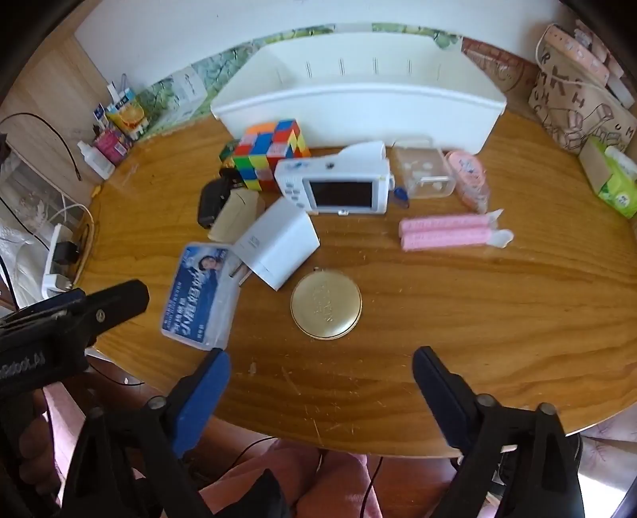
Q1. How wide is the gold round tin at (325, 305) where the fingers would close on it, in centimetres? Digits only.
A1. 5.4

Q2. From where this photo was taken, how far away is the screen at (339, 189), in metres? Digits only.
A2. 0.183

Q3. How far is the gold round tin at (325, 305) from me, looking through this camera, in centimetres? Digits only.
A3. 17.7

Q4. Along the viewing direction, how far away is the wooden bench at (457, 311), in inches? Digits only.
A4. 6.9

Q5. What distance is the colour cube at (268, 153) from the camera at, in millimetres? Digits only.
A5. 190

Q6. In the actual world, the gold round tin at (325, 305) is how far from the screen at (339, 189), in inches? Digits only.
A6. 3.5

